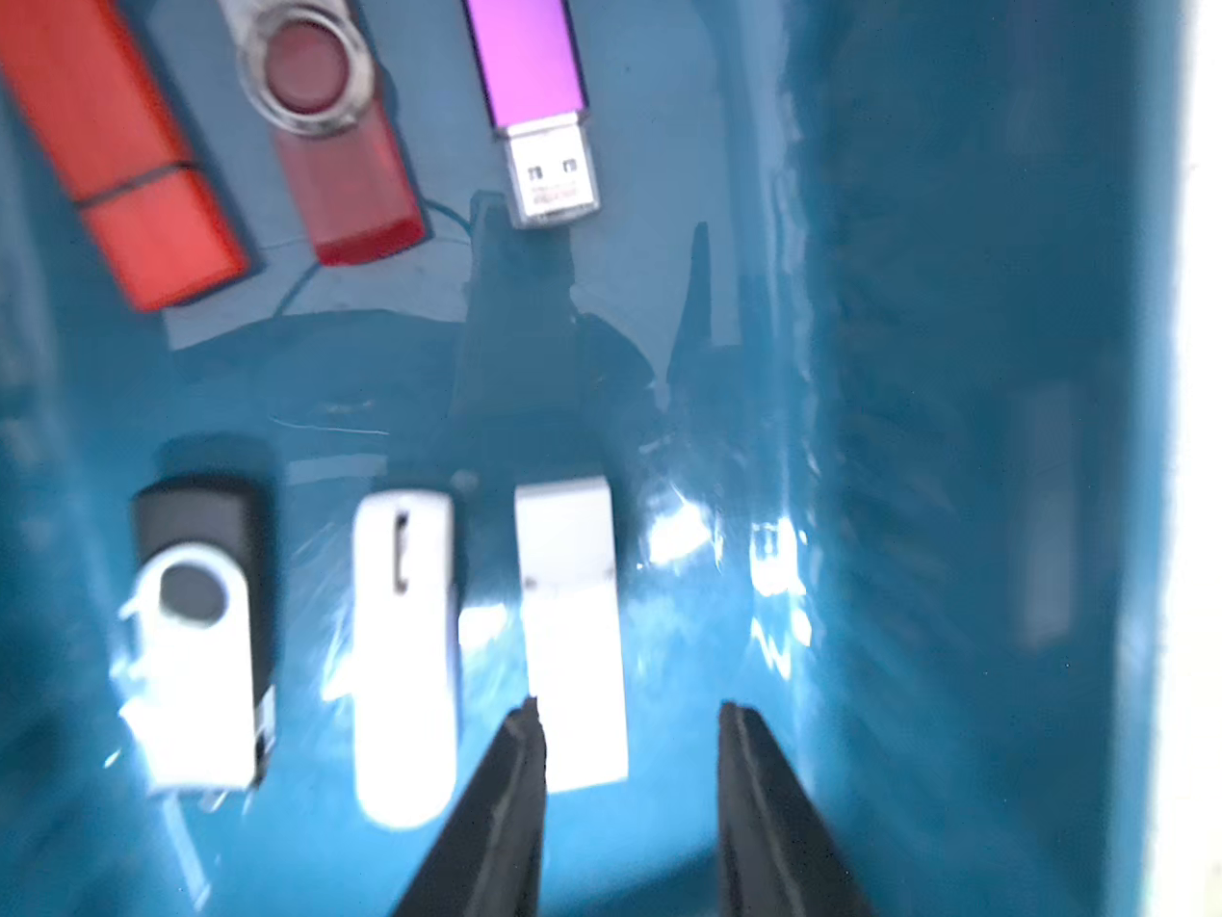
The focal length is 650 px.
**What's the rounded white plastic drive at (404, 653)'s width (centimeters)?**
Roughly 1.9 centimeters.

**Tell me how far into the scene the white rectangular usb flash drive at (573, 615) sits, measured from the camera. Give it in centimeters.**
Roughly 12.0 centimeters.

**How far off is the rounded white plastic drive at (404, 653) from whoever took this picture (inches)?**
Roughly 4.5 inches.

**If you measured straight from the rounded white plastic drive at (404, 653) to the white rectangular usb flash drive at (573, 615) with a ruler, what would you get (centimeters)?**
Roughly 3.0 centimeters.

